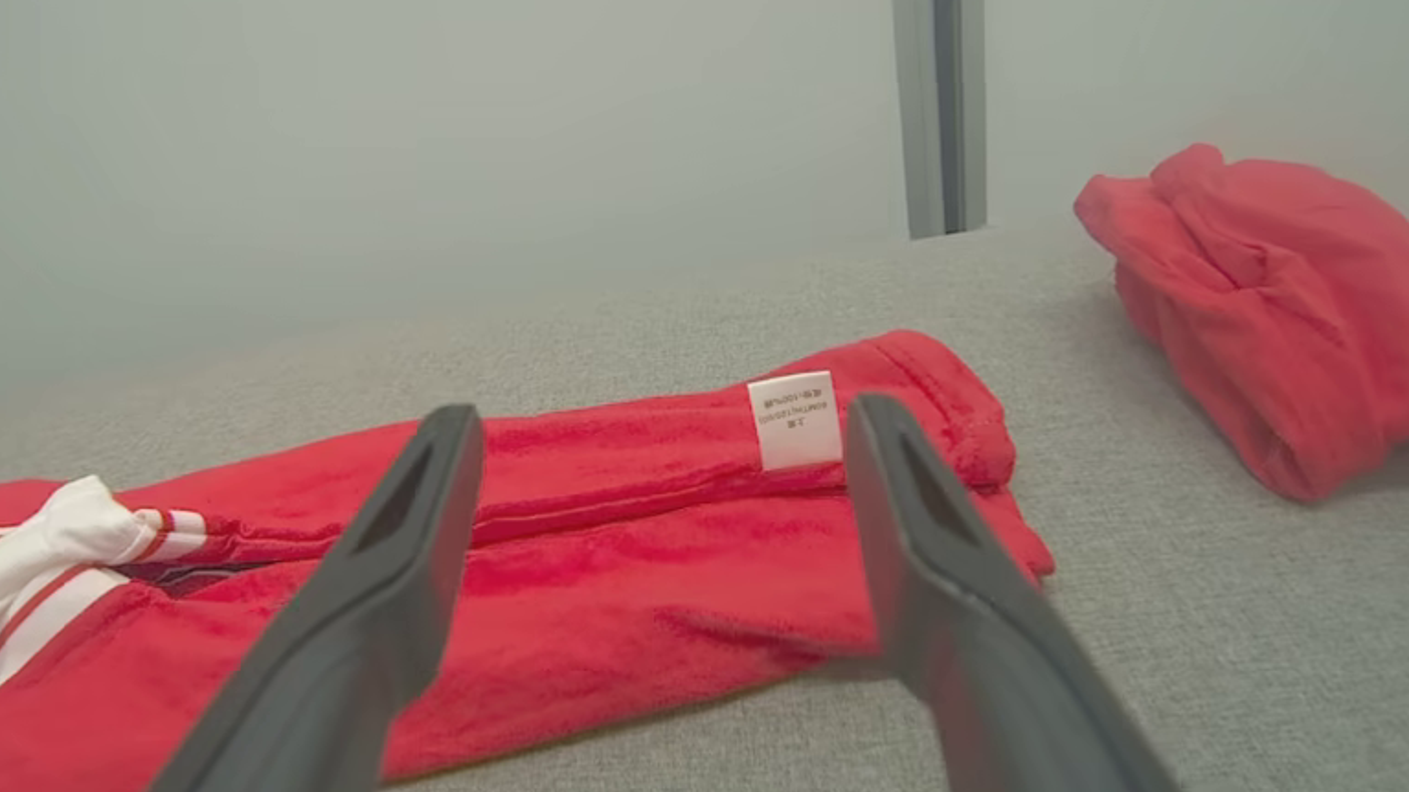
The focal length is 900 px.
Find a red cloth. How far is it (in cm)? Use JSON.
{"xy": [1358, 344], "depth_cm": 26.1}
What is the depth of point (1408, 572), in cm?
23.4
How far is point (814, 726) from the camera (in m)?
0.227
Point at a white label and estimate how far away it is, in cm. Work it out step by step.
Pixel: (794, 414)
Opposite edges: (788, 375), (803, 466)
Size in pixels = √((803 - 788)² + (466 - 375)²) = 92 px
True size ≈ 2.9 cm
Distance = focal length · true size / size in pixels = 900 · 2.9 / 92 = 28.4 cm
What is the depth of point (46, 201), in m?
0.795
